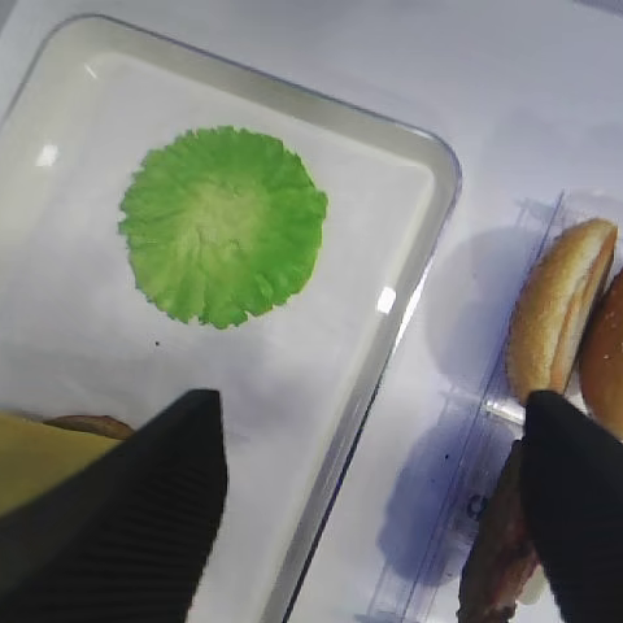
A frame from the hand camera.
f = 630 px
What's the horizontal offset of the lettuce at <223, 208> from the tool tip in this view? left 8.7 centimetres
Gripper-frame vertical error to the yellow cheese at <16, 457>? down 12.2 centimetres
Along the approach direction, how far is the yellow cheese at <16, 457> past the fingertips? 15.7 centimetres
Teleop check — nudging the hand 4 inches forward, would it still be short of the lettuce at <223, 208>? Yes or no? yes
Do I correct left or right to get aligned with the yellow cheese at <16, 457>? left
